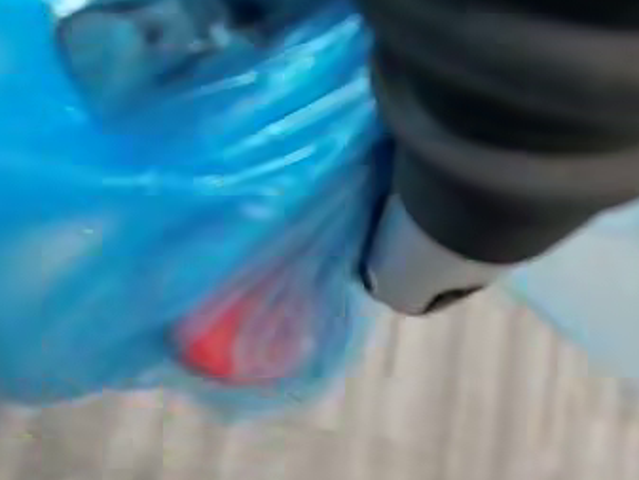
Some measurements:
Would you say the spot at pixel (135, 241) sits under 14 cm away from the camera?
Yes.
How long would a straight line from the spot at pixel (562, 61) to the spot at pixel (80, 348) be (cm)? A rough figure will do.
9 cm.
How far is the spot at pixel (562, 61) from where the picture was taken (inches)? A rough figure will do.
2 in.
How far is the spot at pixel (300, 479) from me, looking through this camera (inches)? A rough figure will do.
28 in.
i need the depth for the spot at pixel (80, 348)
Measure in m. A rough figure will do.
0.10 m.
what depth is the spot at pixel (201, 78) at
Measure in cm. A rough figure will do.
7 cm.
